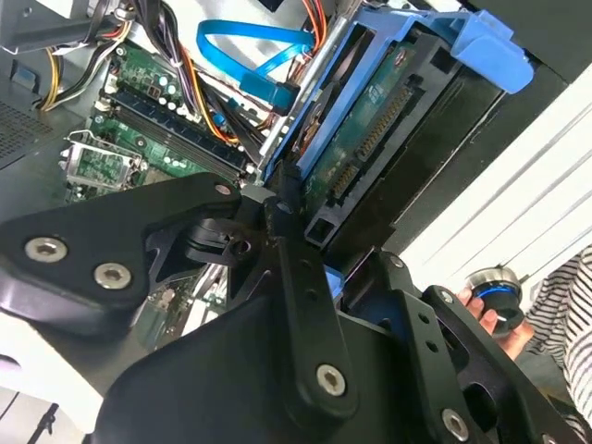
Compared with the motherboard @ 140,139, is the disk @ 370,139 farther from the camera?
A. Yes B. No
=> B.
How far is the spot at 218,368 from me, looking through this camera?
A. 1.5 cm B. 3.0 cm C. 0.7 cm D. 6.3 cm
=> D.
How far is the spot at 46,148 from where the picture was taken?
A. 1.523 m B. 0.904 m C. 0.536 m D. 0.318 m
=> D.
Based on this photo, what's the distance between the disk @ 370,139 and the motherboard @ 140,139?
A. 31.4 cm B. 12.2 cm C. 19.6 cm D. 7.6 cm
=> A.
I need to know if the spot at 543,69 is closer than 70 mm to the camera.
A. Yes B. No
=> B.
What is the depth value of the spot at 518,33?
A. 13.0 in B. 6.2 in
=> B.
